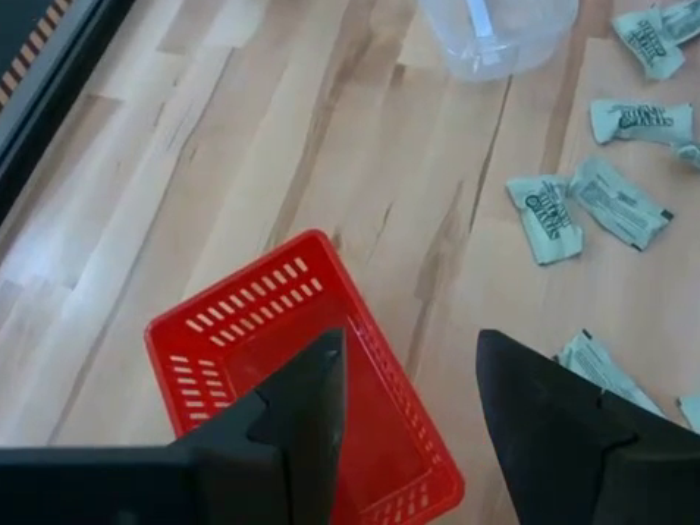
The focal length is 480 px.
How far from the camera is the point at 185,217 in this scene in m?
0.353

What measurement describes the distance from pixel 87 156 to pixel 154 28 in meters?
0.136

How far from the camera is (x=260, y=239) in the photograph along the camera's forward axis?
0.332 meters

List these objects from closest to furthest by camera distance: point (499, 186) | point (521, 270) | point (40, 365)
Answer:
1. point (521, 270)
2. point (499, 186)
3. point (40, 365)

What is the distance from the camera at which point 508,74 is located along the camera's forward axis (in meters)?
0.335

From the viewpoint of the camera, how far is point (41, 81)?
1.365ft

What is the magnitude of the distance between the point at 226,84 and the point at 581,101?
271 mm

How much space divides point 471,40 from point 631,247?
18.2 centimetres

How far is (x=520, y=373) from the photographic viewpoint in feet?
0.264

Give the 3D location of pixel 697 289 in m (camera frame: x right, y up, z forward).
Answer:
(0.195, -0.015, 0.257)

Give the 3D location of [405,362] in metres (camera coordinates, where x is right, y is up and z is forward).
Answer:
(0.033, -0.059, 0.280)

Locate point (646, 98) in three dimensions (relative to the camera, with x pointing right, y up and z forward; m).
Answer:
(0.196, 0.108, 0.305)

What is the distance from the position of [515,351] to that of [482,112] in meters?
0.275

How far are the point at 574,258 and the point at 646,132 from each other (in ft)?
0.322

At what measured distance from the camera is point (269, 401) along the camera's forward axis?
71mm

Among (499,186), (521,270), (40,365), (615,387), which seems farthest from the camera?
(40,365)

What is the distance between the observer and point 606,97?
31.2cm

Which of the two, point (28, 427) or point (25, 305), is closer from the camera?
point (28, 427)

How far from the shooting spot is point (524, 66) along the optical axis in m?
0.332

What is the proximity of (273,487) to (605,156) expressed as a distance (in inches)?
12.32

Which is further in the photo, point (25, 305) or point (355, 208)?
point (25, 305)

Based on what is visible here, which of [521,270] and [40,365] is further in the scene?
[40,365]

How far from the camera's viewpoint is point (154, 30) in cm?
43.4
